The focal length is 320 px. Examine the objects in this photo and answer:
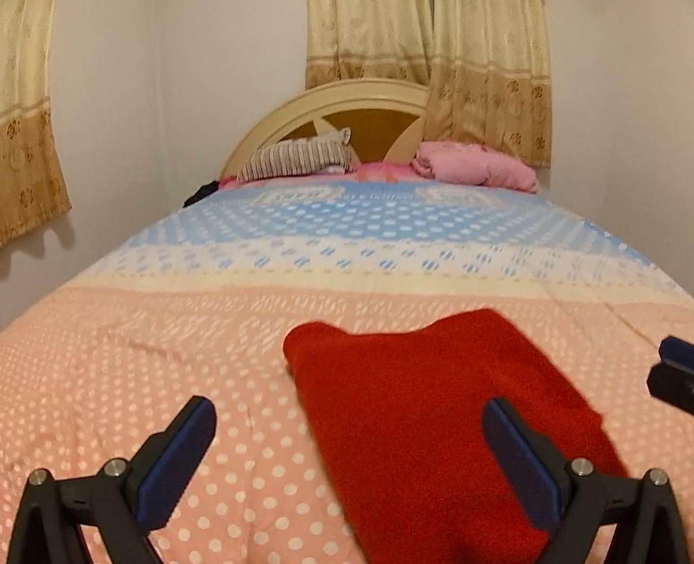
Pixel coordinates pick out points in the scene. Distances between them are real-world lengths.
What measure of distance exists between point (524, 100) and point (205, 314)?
2.010 m

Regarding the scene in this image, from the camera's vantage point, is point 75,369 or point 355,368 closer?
point 355,368

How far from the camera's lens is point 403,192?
1103mm

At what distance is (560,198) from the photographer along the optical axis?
5.788 ft

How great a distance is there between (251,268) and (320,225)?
27.0cm

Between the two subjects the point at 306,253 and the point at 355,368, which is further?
the point at 306,253

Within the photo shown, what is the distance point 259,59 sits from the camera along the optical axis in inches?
63.40

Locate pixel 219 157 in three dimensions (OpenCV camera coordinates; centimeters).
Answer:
(-84.0, -83.6, 189.8)

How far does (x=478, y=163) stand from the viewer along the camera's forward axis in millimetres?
1303

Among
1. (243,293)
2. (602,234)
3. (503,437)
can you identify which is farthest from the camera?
(602,234)

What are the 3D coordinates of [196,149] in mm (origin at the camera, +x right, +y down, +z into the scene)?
(-1013, -916, 1883)

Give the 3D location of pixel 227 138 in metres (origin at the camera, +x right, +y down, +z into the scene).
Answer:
(-0.765, -0.942, 1.840)

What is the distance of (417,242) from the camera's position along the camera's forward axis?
0.644m

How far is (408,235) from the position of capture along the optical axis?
69.4 cm

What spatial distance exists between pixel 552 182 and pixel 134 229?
8.877 ft

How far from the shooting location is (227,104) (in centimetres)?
174.7

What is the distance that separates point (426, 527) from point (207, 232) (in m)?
0.806

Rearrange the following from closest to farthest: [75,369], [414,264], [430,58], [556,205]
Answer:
1. [75,369]
2. [414,264]
3. [556,205]
4. [430,58]

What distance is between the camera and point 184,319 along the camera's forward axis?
407 mm

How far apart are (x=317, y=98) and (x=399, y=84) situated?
48.3cm

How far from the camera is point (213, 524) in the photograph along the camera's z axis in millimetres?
163

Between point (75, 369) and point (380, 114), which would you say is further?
point (380, 114)

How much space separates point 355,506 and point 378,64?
78.94 inches
